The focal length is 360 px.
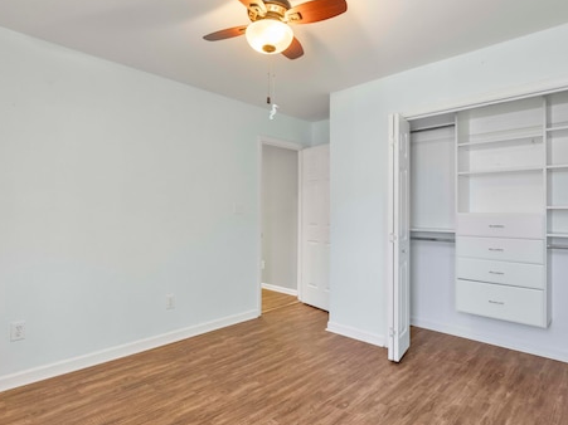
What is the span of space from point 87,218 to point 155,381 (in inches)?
55.8

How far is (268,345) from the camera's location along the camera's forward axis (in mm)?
3355

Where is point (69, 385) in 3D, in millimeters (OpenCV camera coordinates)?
(-1565, 1268, 2589)

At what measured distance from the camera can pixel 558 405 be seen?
7.51 ft

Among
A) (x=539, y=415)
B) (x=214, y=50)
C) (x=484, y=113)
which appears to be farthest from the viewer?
(x=484, y=113)

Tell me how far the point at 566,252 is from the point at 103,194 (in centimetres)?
398

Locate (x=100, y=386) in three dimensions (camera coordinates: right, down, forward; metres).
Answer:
(-1.34, 1.27, 2.58)

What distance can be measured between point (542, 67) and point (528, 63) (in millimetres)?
96

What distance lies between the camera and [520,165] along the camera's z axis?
321cm

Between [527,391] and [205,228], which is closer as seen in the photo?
[527,391]

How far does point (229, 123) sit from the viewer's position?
3.97 metres

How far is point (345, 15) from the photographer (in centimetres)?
230

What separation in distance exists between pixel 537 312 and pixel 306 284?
2568 mm

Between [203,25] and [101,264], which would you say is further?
[101,264]

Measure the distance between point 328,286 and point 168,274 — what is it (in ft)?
6.45

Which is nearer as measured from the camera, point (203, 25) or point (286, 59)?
point (203, 25)

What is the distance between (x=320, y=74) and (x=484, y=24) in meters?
1.32

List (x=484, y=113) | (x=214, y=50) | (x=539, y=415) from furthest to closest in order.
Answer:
(x=484, y=113), (x=214, y=50), (x=539, y=415)

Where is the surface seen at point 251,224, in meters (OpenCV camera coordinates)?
(-0.38, 0.14, 4.19)

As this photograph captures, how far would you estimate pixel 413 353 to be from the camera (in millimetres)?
3148

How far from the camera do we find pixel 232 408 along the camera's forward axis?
2.28 m

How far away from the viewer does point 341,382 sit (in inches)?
103

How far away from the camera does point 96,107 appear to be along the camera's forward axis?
2.99 m
